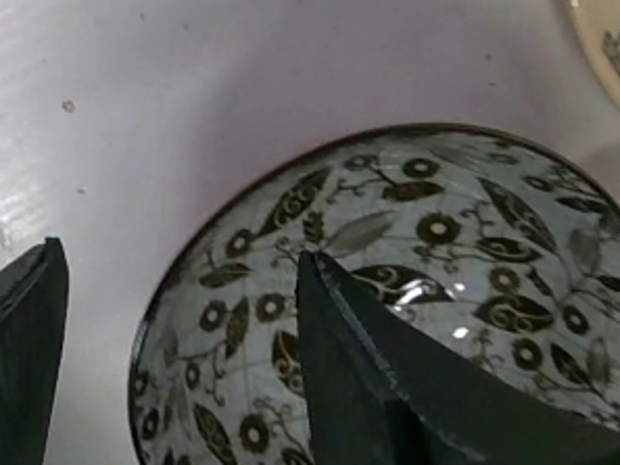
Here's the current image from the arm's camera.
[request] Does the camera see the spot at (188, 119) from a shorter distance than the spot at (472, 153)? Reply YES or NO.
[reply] NO
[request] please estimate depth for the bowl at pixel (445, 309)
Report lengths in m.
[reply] Around 0.230 m
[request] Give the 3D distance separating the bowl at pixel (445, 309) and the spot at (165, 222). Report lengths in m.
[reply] Around 0.080 m
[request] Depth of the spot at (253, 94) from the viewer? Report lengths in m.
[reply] Around 0.207 m
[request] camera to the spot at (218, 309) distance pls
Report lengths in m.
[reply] Around 0.210 m
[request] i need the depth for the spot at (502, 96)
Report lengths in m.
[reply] Around 0.223 m
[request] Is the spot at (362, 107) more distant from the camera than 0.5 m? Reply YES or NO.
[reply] NO
